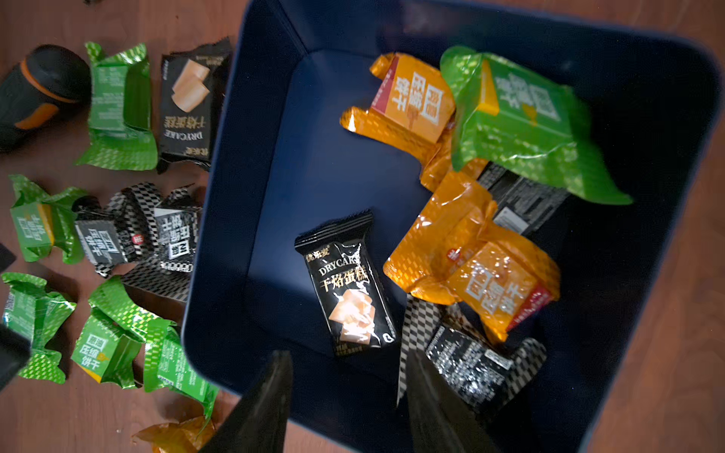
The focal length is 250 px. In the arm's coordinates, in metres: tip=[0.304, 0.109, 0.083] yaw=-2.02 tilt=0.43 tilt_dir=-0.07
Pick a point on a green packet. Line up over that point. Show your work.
Green packet: at (522, 118)
Spot straight below the gripper: (371, 305)
Gap right in the image ≈ 0.067 m
Gap up in the image ≈ 0.092 m
Image right, in the arm's axes = (cos(yaw), sin(yaw)) = (cos(-2.02), sin(-2.02)) = (-0.434, -0.901)
Image up, in the arm's axes = (-sin(yaw), cos(yaw)) = (0.901, -0.434)
Move = gap right × image right + gap up × image up = 0.067 × (-0.434, -0.901) + 0.092 × (0.901, -0.434) = (0.054, -0.100) m
New position = tip + move = (0.304, 0.109) + (0.054, -0.100) = (0.358, 0.009) m
Length of the move = √(0.054² + (-0.100)²) = 0.114 m
Lined up before moving (within 0.02 m)? 0.114 ≥ 0.02, so no
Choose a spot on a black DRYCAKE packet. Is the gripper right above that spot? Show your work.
Black DRYCAKE packet: at (348, 288)
Spot straight below the gripper: (371, 305)
Gap right in the image ≈ -0.015 m
Gap up in the image ≈ 0.010 m
Image right, in the arm's axes = (cos(yaw), sin(yaw)) = (cos(-2.02), sin(-2.02)) = (-0.434, -0.901)
Image up, in the arm's axes = (-sin(yaw), cos(yaw)) = (0.901, -0.434)
Move = gap right × image right + gap up × image up = -0.015 × (-0.434, -0.901) + 0.010 × (0.901, -0.434) = (0.016, 0.009) m
New position = tip + move = (0.304, 0.109) + (0.016, 0.009) = (0.320, 0.118) m
Length of the move = √(0.016² + 0.009²) = 0.018 m
Lined up (within 0.02 m)? 0.018 < 0.02, so yes
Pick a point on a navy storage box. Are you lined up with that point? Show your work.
Navy storage box: at (298, 173)
Spot straight below the gripper: (371, 305)
Gap right in the image ≈ -0.051 m
Gap up in the image ≈ 0.078 m
Image right, in the arm's axes = (cos(yaw), sin(yaw)) = (cos(-2.02), sin(-2.02)) = (-0.434, -0.901)
Image up, in the arm's axes = (-sin(yaw), cos(yaw)) = (0.901, -0.434)
Move = gap right × image right + gap up × image up = -0.051 × (-0.434, -0.901) + 0.078 × (0.901, -0.434) = (0.092, 0.012) m
New position = tip + move = (0.304, 0.109) + (0.092, 0.012) = (0.396, 0.121) m
Length of the move = √(0.092² + 0.012²) = 0.093 m
Lined up (within 0.02 m)? 0.093 ≥ 0.02, so no
